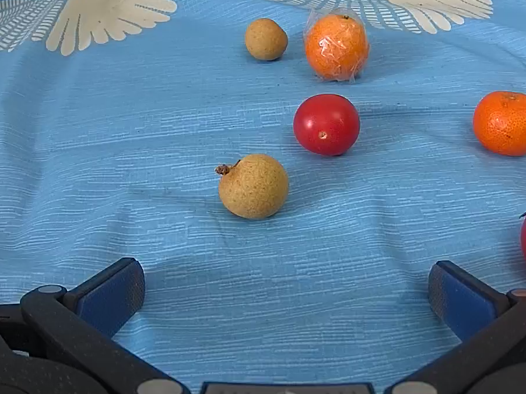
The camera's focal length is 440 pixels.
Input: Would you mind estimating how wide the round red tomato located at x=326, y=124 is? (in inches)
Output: about 1.2 in
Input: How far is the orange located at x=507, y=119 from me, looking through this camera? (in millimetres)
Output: about 196 mm
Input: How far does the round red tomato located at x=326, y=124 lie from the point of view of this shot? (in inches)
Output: about 7.5 in
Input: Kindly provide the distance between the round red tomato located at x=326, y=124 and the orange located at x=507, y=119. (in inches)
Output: about 3.6 in
